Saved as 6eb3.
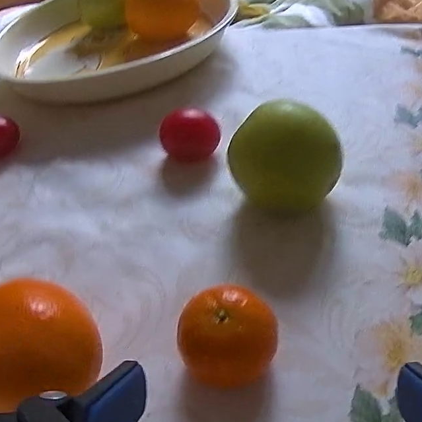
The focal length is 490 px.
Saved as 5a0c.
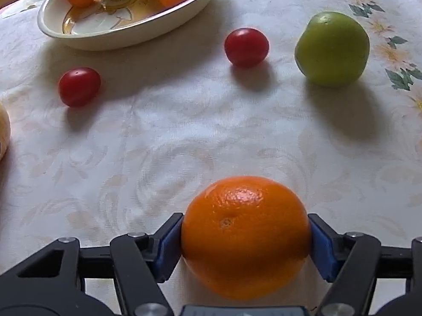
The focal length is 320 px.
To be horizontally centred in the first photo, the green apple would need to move left.
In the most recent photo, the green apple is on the right.
